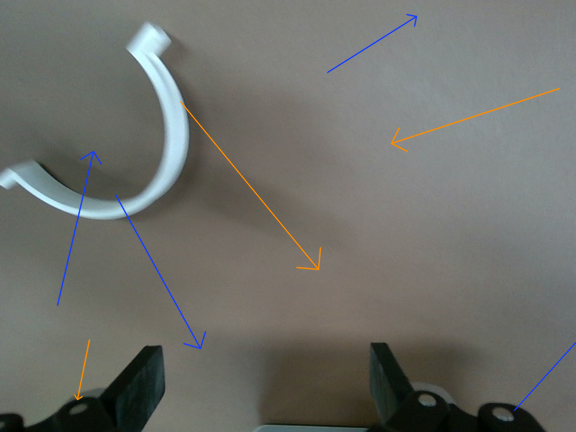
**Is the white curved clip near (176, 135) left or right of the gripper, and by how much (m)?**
I'd say 0.083 m to the left.

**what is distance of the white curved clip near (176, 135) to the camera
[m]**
Roughly 0.285 m.

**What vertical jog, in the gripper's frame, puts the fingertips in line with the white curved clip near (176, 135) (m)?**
About 0.120 m up.

